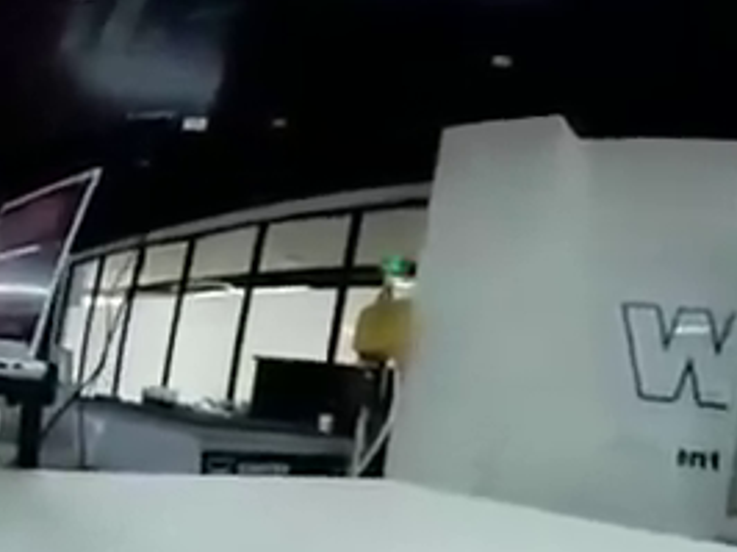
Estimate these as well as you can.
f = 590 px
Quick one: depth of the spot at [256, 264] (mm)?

4882 mm

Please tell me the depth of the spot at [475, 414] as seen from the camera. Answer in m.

2.86 m

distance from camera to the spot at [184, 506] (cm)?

60 cm

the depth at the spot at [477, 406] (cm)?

287 cm

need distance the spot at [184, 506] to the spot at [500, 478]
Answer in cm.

239 cm

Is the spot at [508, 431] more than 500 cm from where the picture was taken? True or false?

false

